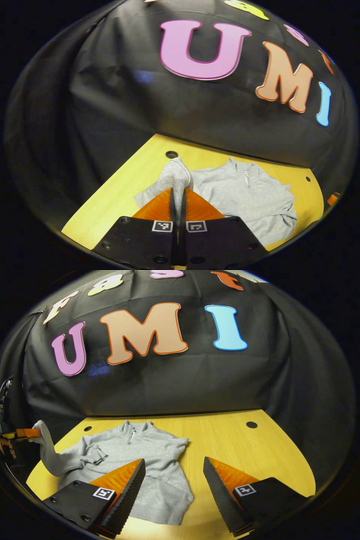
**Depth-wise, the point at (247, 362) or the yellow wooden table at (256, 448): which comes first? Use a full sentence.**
Between the point at (247, 362) and the yellow wooden table at (256, 448), the one more in the foreground is the yellow wooden table at (256, 448).

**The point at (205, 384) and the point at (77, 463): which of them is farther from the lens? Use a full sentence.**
As for the point at (205, 384) and the point at (77, 463), the farther away is the point at (205, 384).

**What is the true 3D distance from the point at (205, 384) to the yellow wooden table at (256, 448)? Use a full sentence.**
The 3D distance between the point at (205, 384) and the yellow wooden table at (256, 448) comes to 39.4 centimeters.

